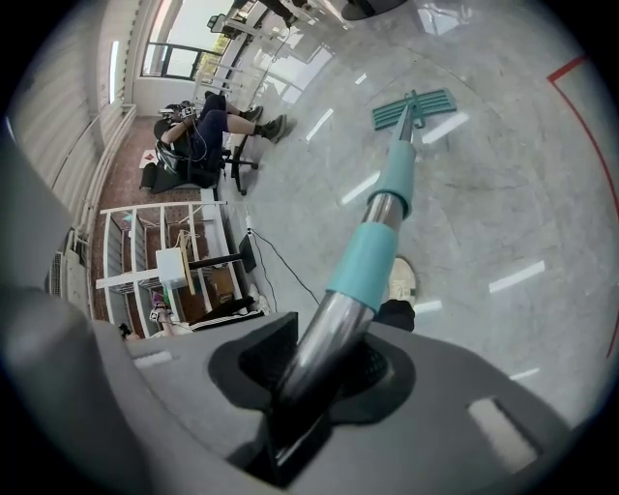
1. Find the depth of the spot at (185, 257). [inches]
About 39.8 in.
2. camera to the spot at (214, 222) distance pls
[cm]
About 231.2 cm.
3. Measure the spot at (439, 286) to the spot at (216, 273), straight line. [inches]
About 82.6 in.
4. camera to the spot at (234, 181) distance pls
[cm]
About 170.6 cm.
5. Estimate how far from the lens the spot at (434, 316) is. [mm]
About 429 mm.
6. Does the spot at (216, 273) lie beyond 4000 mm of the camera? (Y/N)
N.
